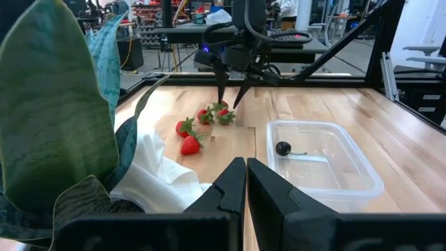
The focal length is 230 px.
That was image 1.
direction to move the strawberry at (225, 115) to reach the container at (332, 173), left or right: right
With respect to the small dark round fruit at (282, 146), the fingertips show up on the left side of the frame.
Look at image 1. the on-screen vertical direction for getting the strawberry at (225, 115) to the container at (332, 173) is down
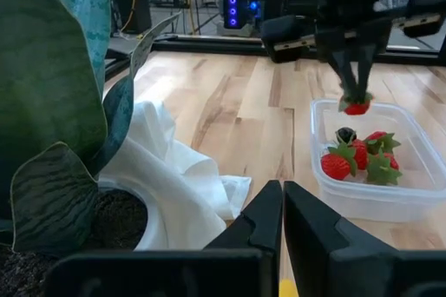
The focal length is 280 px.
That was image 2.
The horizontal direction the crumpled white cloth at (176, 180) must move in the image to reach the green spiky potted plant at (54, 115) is left.
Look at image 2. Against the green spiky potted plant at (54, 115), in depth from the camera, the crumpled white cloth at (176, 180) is farther.
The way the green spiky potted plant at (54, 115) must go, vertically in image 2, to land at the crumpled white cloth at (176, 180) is down.
